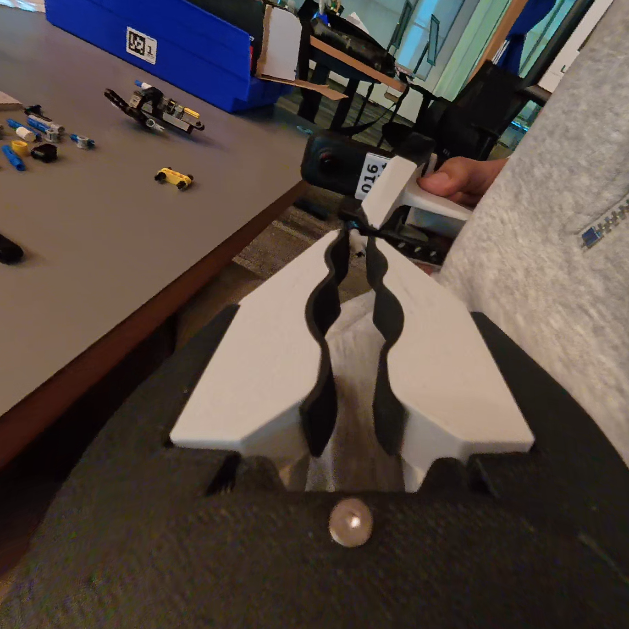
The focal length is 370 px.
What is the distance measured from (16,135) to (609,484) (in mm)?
368

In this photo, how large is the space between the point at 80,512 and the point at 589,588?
7.0 cm

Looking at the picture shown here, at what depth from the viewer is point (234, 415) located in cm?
7.3

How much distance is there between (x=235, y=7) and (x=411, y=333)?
0.561m

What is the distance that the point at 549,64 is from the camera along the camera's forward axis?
530 millimetres

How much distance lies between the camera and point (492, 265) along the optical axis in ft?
0.519

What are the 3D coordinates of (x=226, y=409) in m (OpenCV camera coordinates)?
(-0.016, 0.017, 0.074)

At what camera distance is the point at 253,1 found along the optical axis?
1.440ft

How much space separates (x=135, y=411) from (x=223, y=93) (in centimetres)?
51.8

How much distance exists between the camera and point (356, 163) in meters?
0.286

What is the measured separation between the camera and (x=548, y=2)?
1849 mm

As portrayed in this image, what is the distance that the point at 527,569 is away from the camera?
0.155 feet

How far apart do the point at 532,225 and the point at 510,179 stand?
1.63 inches

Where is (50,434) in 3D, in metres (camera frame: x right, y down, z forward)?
(-0.123, 0.054, 0.201)

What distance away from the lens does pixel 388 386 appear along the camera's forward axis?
0.075 meters

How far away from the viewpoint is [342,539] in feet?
0.177

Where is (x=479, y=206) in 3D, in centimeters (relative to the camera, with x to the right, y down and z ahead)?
(9.1, -6.1, 18.7)

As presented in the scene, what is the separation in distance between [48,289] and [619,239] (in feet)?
0.783
